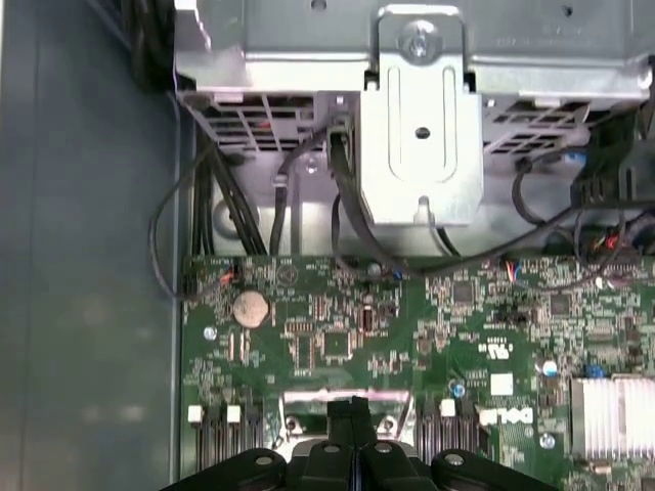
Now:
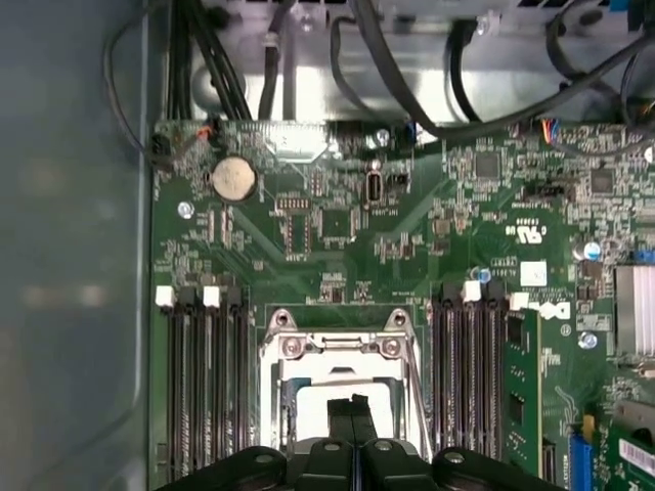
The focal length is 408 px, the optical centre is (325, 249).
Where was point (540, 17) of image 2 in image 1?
[510, 159]
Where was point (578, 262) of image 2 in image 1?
[539, 374]
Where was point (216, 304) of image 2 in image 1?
[237, 420]
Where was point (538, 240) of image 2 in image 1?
[506, 356]
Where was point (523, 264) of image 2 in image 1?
[493, 376]
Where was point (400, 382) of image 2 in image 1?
hidden
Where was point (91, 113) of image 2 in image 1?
[140, 283]
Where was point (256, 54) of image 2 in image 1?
[267, 188]
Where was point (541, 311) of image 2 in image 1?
[508, 416]
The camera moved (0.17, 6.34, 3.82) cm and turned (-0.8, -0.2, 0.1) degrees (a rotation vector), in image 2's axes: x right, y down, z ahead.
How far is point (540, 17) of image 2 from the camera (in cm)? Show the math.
Same point in image 1: (510, 159)
Lens distortion: small
Corrected for the turn = (510, 159) rotated by (0.8, 0.2, -0.1) degrees = (512, 153)
Disparity in y = 153 - 17 = 136 px
Pixels from centre = 153 - 249 = -96 px
Depth = (focal length · move down - pixels from centre · move ahead) / disparity = (408 · 6.34 - (-96) · 3.82) / 136 = (2586.72 - (-366.72)) / 136 = 2953.44 / 136 = 21.7 cm
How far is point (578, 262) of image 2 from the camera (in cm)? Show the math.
Same point in image 1: (539, 374)
Lens distortion: small
Corrected for the turn = (539, 374) rotated by (0.8, 0.2, -0.1) degrees = (540, 368)
Disparity in y = 368 - 262 = 106 px
Pixels from centre = 368 - 249 = 119 px
Depth = (focal length · move down - pixels from centre · move ahead) / disparity = (408 · 6.34 - 119 · 3.82) / 106 = (2586.72 - 454.58) / 106 = 2132.14 / 106 = 20.1 cm
